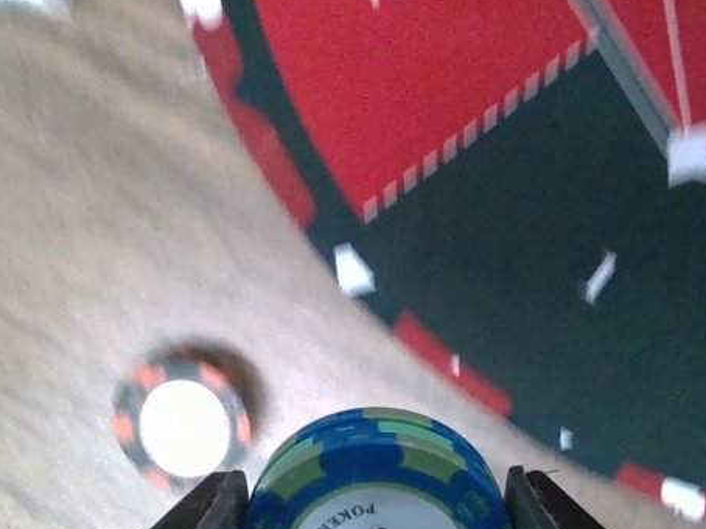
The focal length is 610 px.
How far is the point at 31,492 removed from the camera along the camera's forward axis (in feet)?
0.655

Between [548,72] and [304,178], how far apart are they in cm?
8.0

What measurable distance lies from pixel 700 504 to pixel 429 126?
0.147 meters

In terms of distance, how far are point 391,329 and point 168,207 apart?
0.261 feet

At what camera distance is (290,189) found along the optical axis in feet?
0.617

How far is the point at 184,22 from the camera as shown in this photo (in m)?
0.189

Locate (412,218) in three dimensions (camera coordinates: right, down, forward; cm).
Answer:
(1.8, -1.4, 18.7)

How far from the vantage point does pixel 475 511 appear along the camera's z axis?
79 mm

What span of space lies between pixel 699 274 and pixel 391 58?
11.5cm

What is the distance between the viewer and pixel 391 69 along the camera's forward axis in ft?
0.606

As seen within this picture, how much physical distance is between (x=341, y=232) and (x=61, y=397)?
0.350 feet

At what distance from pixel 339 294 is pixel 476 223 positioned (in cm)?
4.8

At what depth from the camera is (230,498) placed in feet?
0.258

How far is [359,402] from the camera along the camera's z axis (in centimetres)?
19.3

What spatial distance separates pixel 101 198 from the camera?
19.4cm

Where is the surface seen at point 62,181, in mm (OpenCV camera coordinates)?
(-92, -26, 194)

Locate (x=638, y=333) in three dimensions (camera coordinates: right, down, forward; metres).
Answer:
(0.088, 0.021, 0.185)

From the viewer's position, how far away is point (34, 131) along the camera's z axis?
194 mm
